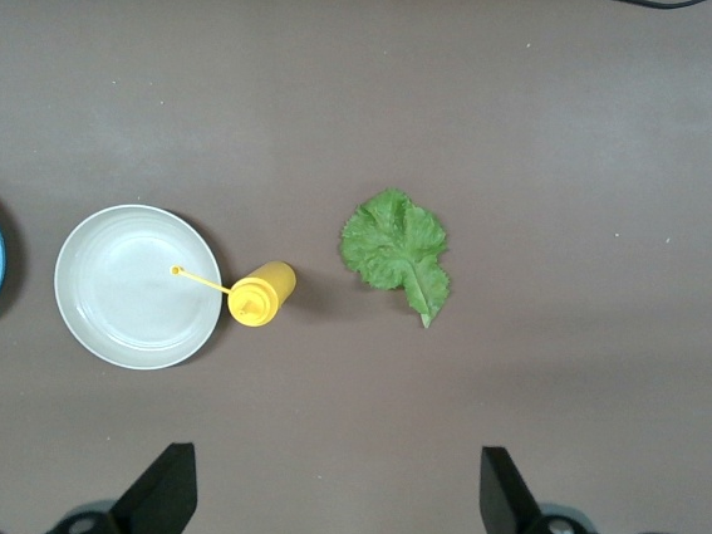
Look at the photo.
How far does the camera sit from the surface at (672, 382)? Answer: Looks like 0.599 m.
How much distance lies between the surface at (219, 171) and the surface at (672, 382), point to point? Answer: Looks like 0.625 m.
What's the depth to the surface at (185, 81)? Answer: 0.574 m or so.
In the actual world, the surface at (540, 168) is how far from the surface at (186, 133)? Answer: Approximately 0.421 m.
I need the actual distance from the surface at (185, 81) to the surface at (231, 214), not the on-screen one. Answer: Just about 0.161 m.
